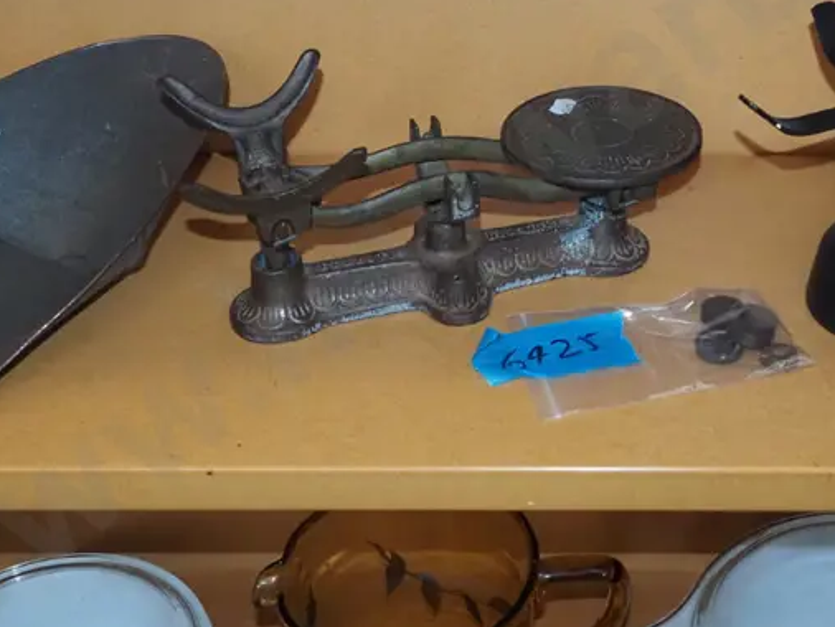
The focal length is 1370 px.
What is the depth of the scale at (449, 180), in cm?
69.0
